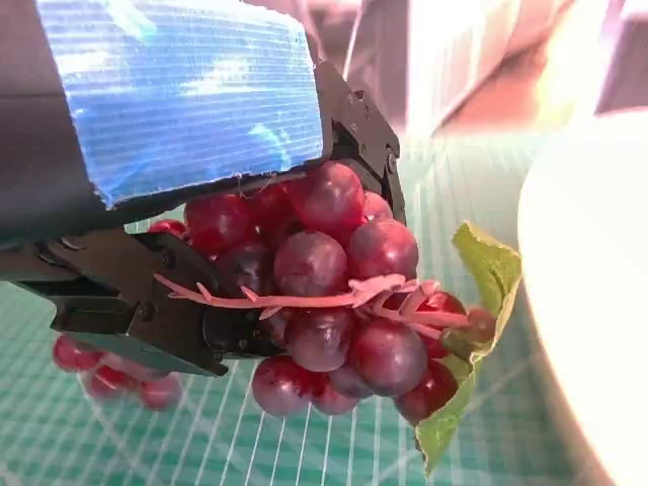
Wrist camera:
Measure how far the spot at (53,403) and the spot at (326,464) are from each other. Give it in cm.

14

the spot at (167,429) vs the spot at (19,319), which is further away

spot at (19,319)

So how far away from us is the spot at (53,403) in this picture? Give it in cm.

19

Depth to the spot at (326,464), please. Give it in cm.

15

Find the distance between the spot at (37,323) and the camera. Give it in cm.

23

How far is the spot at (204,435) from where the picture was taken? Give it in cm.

17

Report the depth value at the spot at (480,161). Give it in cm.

31

